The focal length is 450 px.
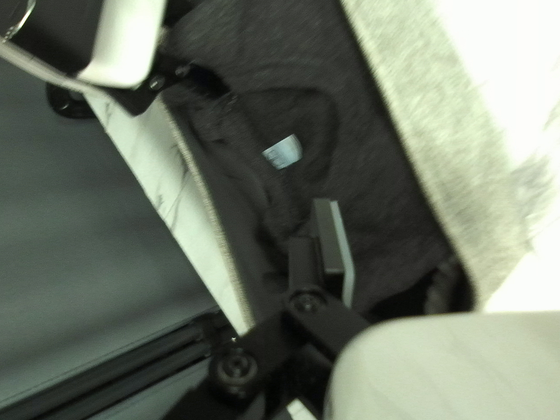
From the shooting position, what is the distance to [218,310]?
613mm

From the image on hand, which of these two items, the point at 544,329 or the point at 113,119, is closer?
the point at 544,329

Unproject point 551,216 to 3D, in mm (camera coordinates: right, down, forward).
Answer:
(196, 5, 324)

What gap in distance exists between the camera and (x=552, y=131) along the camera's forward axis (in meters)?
0.317

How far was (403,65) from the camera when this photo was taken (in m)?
0.285

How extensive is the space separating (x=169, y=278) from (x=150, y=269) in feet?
0.093

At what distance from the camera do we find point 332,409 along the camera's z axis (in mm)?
70

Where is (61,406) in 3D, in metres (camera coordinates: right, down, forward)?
(-0.220, 0.197, 0.440)

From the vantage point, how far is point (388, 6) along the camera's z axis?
29.8 centimetres

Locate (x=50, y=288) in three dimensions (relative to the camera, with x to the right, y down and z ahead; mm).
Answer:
(-274, 94, 527)

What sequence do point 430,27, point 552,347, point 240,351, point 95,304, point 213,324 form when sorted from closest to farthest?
1. point 552,347
2. point 240,351
3. point 430,27
4. point 95,304
5. point 213,324

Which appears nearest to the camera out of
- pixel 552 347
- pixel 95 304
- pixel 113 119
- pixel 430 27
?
pixel 552 347

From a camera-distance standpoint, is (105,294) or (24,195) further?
(24,195)

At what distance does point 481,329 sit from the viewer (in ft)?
0.245

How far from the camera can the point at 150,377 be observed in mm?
507

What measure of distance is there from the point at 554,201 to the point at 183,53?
0.945 feet

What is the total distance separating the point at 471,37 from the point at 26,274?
1.724 ft

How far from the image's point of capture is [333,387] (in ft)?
0.241

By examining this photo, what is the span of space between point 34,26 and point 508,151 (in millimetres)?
317

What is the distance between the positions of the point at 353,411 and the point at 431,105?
0.252 m

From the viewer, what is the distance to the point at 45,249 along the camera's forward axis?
1.841 ft

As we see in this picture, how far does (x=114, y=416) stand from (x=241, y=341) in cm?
44.7

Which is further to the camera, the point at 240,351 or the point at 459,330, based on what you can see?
the point at 240,351
